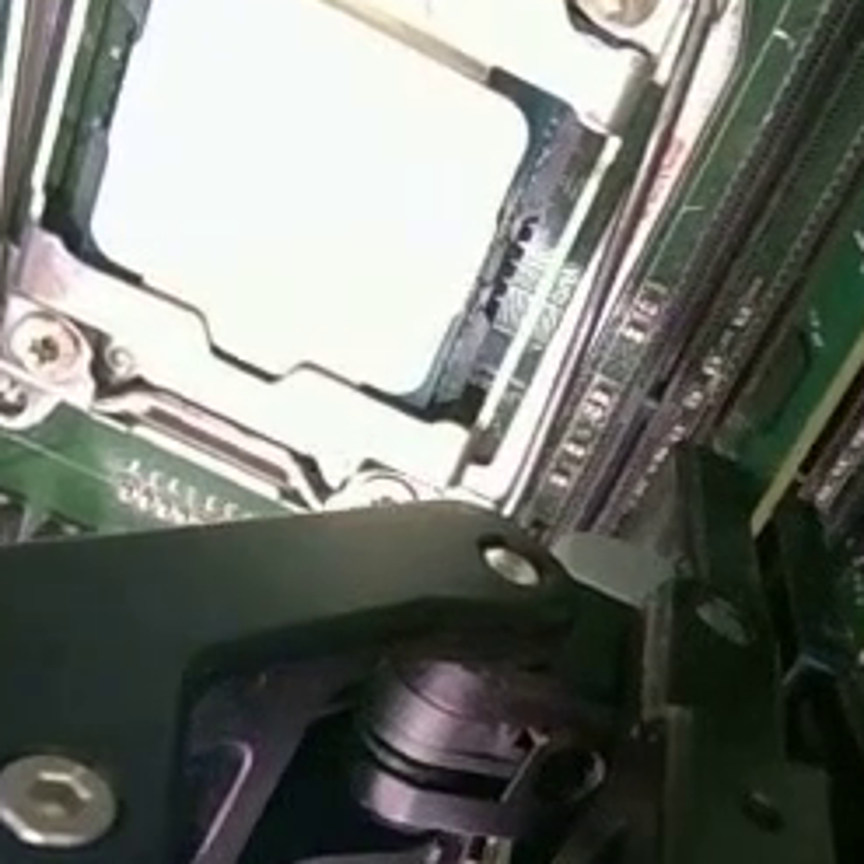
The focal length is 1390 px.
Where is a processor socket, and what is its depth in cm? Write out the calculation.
Location: (386, 71)
Endpoints: (51, 61), (664, 206)
Span in pixels = √((664 − 51)² + (206 − 61)²) = 630 px
Real span ≈ 7.1 cm
Distance from the camera = focal length × real span ÷ span in pixels = 1390 × 7.1 ÷ 630 = 15.7 cm
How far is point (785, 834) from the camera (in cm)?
9.3
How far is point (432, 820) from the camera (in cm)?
10.9
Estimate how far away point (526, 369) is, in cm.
17.0
